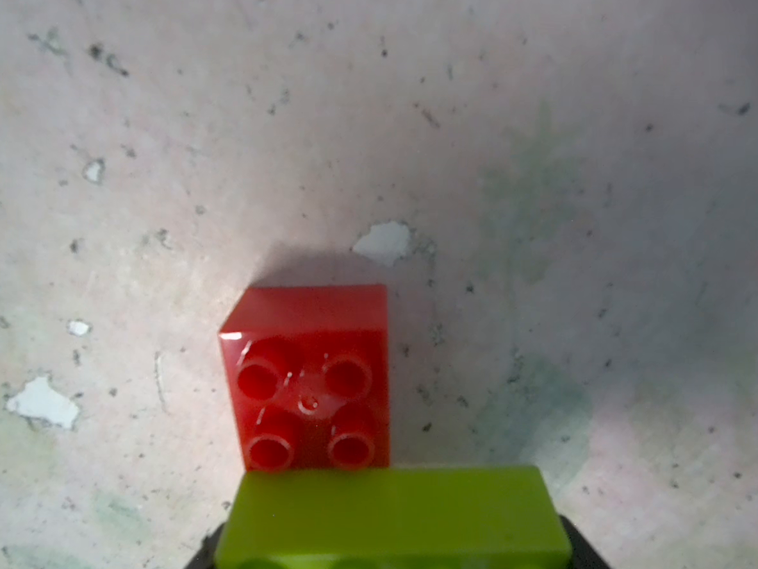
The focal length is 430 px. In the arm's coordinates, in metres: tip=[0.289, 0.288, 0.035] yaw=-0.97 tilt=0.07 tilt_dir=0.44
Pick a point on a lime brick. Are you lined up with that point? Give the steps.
Lime brick: at (394, 546)
Spot straight below the gripper: (384, 535)
Gap right in the image ≈ 0.002 m
Gap up in the image ≈ 0.021 m (measured in the arm's xy plane; from this camera angle, the point appears below the landing spot)
Image right, in the arm's axes = (cos(yaw), sin(yaw)) = (cos(-0.97), sin(-0.97)) = (0.565, -0.825)
Image up, in the arm's axes = (-sin(yaw), cos(yaw)) = (0.825, 0.565)
Move = gap right × image right + gap up × image up = 0.002 × (0.565, -0.825) + 0.021 × (0.825, 0.565) = (0.018, 0.010) m
Target = tip + move = (0.289, 0.288) + (0.018, 0.010) = (0.307, 0.298) m
Length of the move = √(0.018² + 0.010²) = 0.021 m
Lined up (within 0.02 m)? 0.021 ≥ 0.02, so no
